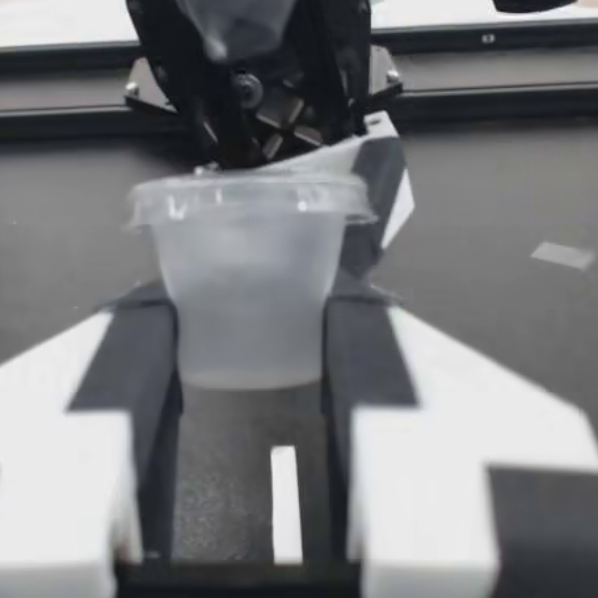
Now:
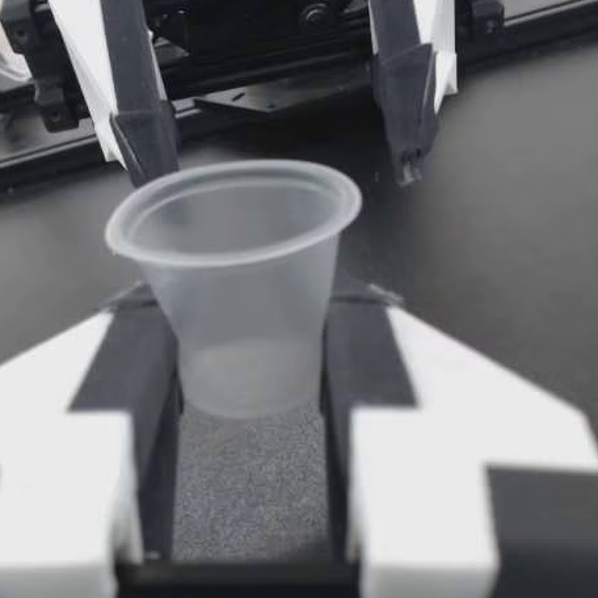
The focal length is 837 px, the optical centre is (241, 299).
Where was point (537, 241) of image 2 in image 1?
[450, 283]
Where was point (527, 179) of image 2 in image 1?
[446, 228]
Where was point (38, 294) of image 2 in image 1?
out of view
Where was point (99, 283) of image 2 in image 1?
out of view
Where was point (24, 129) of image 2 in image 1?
out of view
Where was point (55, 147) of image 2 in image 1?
out of view
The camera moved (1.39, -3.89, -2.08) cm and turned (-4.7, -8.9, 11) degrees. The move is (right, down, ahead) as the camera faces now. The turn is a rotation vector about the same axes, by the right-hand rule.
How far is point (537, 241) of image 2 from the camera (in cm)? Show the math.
In image 1: (450, 283)
Lens distortion: small
Corrected for the turn = (450, 283) rotated by (4.7, 8.9, -11) degrees = (582, 157)
Parallax in y = 157 - 241 = -84 px
Pixels from centre = 157 - 299 = -142 px
Depth = (focal length * move down - pixels from centre * move ahead) / parallax = (837 * (-3.89) - (-142) * (-2.08)) / (-84) = (-3255.93 - 295.36) / (-84) = -3551.29 / (-84) = 42.3 cm
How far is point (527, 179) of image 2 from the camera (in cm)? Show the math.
In image 1: (446, 228)
Lens distortion: small
Corrected for the turn = (446, 228) rotated by (4.7, 8.9, -11) degrees = (568, 100)
Parallax in y = 100 - 179 = -79 px
Pixels from centre = 100 - 299 = -199 px
Depth = (focal length * move down - pixels from centre * move ahead) / parallax = (837 * (-3.89) - (-199) * (-2.08)) / (-79) = (-3255.93 - 413.92) / (-79) = -3669.85 / (-79) = 46.5 cm
